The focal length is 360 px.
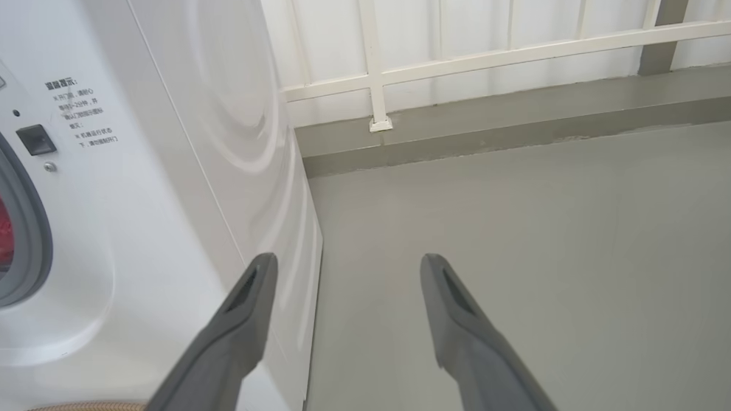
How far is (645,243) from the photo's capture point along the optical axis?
2.162ft

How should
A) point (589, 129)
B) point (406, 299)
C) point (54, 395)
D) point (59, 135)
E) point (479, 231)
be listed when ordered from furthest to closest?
point (589, 129) → point (479, 231) → point (406, 299) → point (54, 395) → point (59, 135)

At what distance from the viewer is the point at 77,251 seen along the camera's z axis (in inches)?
12.04

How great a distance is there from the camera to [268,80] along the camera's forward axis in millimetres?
535

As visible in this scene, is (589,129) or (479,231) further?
(589,129)

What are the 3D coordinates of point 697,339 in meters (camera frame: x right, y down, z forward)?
(0.449, 0.181, 0.506)

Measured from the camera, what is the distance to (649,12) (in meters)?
0.979

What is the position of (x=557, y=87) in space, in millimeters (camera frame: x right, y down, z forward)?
(575, -355, 1122)

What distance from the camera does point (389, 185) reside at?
950 millimetres

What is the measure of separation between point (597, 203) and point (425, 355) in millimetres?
495

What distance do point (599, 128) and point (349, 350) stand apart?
0.864 meters

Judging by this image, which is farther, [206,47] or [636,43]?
[636,43]

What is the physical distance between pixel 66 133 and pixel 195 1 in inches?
6.91

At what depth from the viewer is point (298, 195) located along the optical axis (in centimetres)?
62.6

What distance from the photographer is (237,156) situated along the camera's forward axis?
1.232 ft

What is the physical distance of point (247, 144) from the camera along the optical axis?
1.350 feet

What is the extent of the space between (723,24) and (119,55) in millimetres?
1273

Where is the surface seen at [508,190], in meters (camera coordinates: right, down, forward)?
(0.326, -0.036, 0.853)

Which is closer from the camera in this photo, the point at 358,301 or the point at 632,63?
the point at 358,301

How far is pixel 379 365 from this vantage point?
0.548 m

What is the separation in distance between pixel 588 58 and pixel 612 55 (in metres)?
0.071

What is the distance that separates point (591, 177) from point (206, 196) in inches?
33.01

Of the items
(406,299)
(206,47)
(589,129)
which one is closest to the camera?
(206,47)
